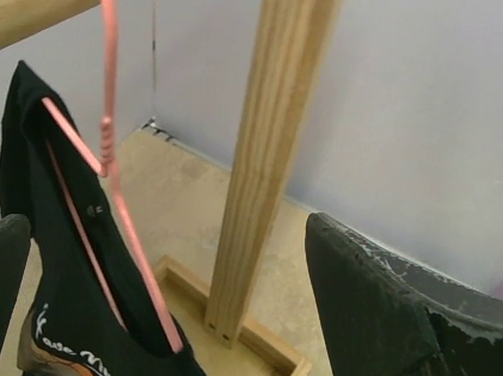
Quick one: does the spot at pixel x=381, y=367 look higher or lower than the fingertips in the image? lower
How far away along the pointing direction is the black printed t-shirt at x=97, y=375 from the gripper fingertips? 2.5 cm
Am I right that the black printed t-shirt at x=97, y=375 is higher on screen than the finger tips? no
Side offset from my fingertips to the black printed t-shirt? 6.3 cm left
